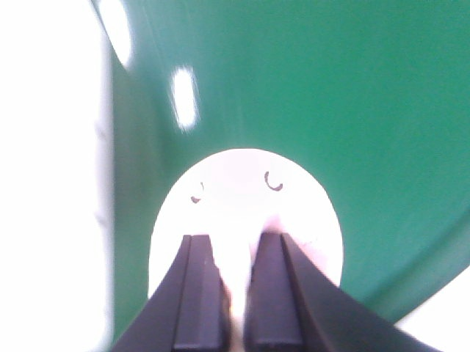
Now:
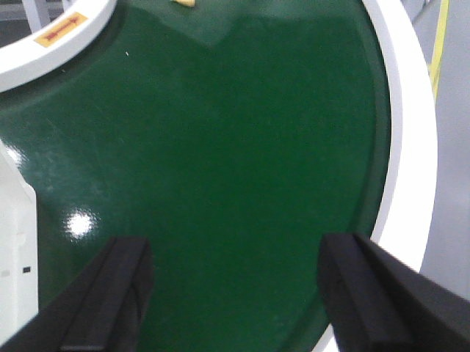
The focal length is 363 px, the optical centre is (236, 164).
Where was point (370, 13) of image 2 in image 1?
out of view
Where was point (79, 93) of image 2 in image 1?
out of view
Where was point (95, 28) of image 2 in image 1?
out of view
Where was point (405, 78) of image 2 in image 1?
out of view
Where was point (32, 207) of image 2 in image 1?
[103, 53]
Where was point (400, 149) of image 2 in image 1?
out of view
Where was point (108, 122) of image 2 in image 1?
out of view
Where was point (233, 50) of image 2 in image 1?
out of view
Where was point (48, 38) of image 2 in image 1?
out of view
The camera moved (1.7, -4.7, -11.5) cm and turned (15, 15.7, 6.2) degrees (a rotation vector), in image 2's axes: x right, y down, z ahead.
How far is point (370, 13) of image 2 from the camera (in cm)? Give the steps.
Same point in image 1: out of view, so can't triangulate
Depth ≈ 75.7 cm
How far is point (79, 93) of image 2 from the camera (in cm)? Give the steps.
Same point in image 1: out of view, so can't triangulate
Depth ≈ 51.1 cm
